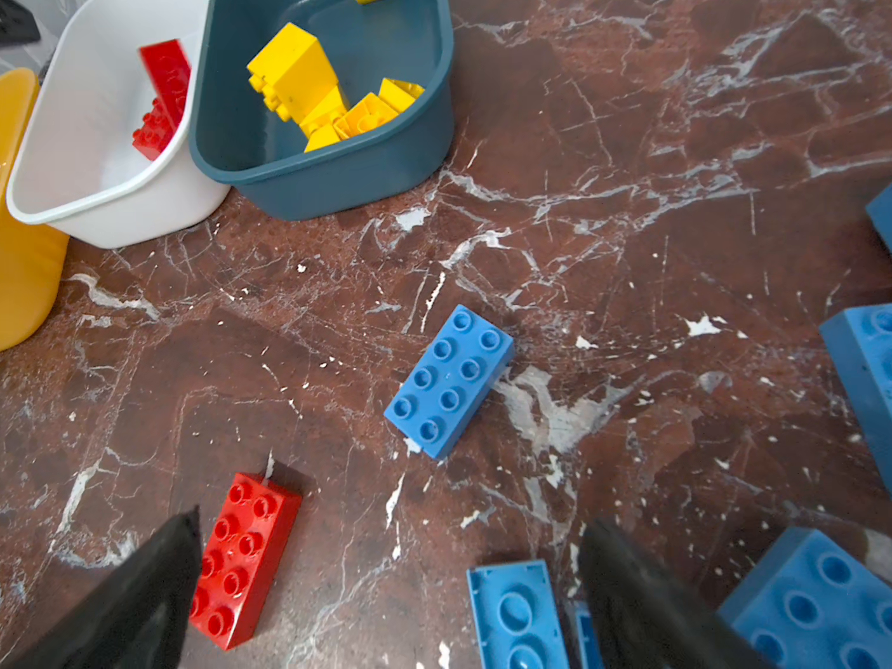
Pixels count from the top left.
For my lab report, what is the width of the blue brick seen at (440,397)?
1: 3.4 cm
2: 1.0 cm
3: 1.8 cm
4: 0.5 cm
1
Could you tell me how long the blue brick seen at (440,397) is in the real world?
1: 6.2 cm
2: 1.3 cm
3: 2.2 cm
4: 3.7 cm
1
